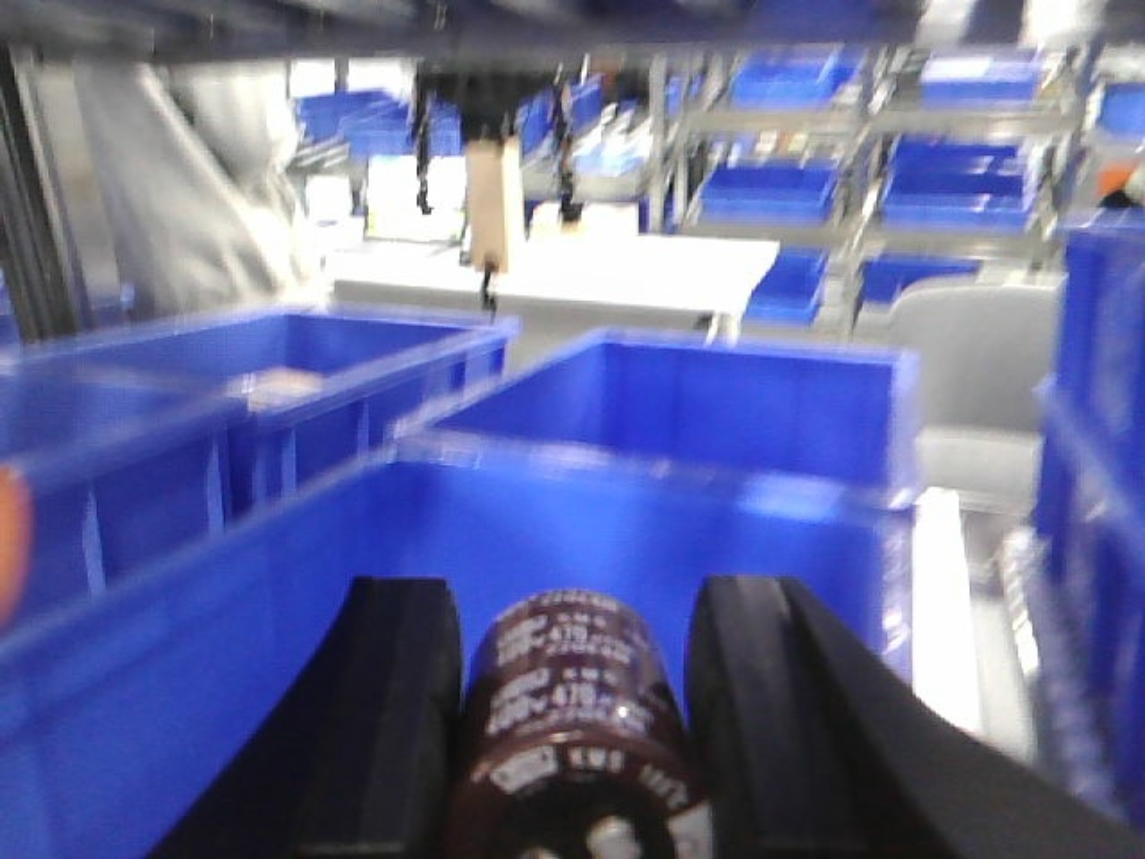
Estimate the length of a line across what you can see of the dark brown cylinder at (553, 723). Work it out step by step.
Real size ~ 2.7 cm
Edges: (462, 723), (682, 723)
Apparent size = 682 - 462 = 220 px
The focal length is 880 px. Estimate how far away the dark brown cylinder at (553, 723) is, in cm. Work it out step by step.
Distance from the camera = focal length * real size / apparent size = 880 * 2.7 / 220 = 10.8 cm
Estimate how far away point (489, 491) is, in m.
0.539
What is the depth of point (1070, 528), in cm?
73.4
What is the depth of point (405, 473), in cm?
55.4
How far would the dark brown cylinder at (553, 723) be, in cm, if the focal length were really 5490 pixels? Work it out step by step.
Distance from the camera = focal length * real size / apparent size = 5490 * 2.7 / 220 = 67.4 cm
